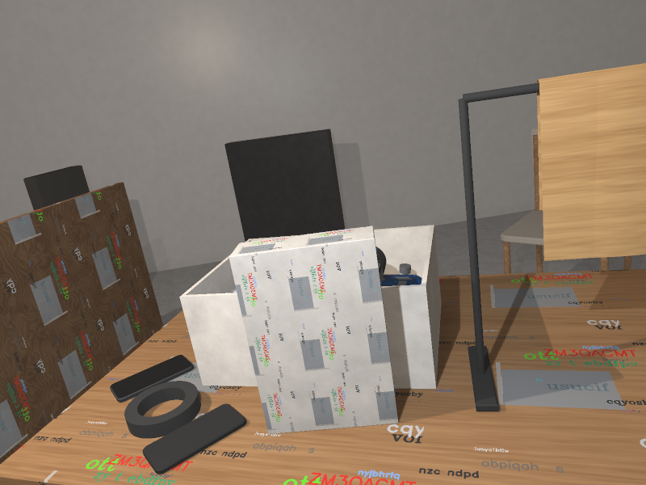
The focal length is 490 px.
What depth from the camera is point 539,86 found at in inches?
23.99

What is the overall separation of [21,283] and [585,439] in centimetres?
104.9

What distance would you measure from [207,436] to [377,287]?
33.6cm

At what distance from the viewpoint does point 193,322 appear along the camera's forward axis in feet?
2.709

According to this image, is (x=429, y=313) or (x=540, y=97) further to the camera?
(x=429, y=313)

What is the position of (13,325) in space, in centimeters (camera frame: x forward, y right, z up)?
(100.3, -62.8, -16.8)

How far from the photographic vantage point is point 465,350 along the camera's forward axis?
2.765ft

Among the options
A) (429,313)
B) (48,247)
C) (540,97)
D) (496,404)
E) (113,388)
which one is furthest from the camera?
(48,247)

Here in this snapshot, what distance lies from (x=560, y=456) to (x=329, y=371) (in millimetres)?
299

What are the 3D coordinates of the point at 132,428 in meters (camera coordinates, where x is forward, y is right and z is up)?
(0.752, -0.289, -0.282)

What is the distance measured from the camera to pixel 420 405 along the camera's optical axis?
0.722 meters

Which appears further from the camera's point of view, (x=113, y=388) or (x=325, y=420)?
(x=113, y=388)

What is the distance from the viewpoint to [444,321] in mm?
951

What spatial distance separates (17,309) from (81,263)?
0.641 ft

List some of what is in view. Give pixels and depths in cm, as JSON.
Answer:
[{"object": "box", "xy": [316, 330], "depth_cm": 65.6}, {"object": "phone", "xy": [150, 377], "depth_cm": 90.3}]

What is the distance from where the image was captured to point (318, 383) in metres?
0.681

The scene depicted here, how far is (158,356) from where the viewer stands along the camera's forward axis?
0.997 metres

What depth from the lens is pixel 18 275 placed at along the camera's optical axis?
40.22 inches
